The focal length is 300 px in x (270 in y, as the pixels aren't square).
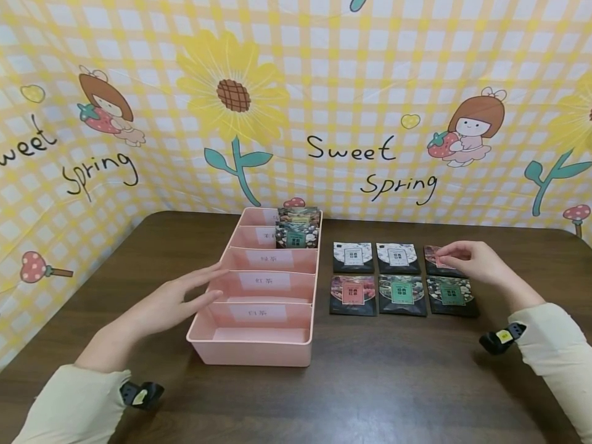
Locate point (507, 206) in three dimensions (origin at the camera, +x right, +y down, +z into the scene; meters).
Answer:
(0.466, -0.037, 0.608)

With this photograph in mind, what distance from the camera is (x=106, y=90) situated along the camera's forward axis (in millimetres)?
531

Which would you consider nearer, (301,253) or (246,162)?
(301,253)

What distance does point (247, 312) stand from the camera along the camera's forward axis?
1.476ft

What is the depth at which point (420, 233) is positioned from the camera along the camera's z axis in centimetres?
66.0

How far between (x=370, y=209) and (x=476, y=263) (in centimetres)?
28.2

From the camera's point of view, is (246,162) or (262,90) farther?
(246,162)

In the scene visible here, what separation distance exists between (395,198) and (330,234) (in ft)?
0.54

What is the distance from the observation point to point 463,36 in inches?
15.29

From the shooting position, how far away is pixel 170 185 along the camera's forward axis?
0.69 m

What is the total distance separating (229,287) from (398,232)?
15.20 inches

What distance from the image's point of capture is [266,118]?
20.53 inches

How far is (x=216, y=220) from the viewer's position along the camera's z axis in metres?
0.74

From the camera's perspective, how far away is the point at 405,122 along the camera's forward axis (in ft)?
1.57

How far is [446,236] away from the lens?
0.65 metres

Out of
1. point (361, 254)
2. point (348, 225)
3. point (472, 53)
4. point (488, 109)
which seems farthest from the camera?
point (348, 225)

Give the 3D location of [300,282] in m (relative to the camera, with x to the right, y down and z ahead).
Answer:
(0.008, 0.111, 0.502)

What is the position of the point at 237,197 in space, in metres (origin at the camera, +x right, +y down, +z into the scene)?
(-0.125, -0.058, 0.682)

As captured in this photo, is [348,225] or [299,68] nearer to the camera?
[299,68]

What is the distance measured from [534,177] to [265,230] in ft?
1.81

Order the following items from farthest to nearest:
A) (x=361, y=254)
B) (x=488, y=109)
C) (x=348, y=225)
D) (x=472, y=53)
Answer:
1. (x=348, y=225)
2. (x=361, y=254)
3. (x=488, y=109)
4. (x=472, y=53)

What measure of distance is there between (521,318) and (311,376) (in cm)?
28.8

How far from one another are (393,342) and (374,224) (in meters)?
0.33
